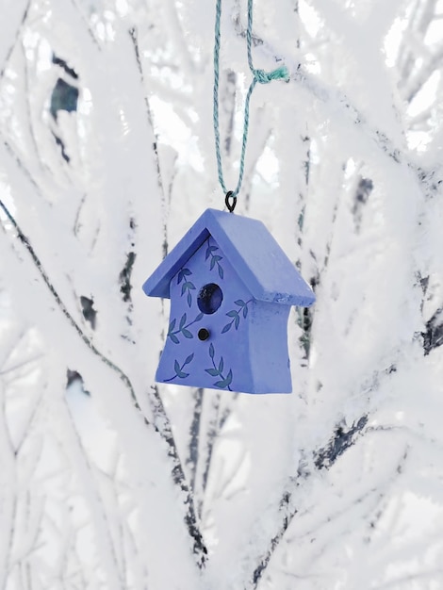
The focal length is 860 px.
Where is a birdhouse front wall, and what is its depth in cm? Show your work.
Location: (208, 325)
Edges: (208, 385), (210, 237)
Size in pixels = √((210 − 208)² + (385 − 237)²) = 148 px
Real size ≈ 5.4 cm
Depth = focal length × real size ÷ size in pixels = 860 × 5.4 ÷ 148 = 31.4 cm
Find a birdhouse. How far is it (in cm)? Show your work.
Location: (228, 307)
Edges: (224, 213), (232, 390)
Size in pixels = √((232 − 224)² + (390 − 213)²) = 177 px
Real size ≈ 6.4 cm
Depth = focal length × real size ÷ size in pixels = 860 × 6.4 ÷ 177 = 31.1 cm
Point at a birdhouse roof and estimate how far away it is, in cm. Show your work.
Location: (241, 256)
Edges: (175, 247), (309, 286)
Size in pixels = √((309 − 175)² + (286 − 247)²) = 140 px
Real size ≈ 4.9 cm
Depth = focal length × real size ÷ size in pixels = 860 × 4.9 ÷ 140 = 30.1 cm
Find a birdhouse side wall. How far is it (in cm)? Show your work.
Location: (270, 348)
Edges: (268, 303), (271, 392)
Size in pixels = √((271 − 268)² + (392 − 303)²) = 89 px
Real size ≈ 3.2 cm
Depth = focal length × real size ÷ size in pixels = 860 × 3.2 ÷ 89 = 30.9 cm
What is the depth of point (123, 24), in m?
0.388
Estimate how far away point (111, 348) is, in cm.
38.2
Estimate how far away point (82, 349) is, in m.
0.375
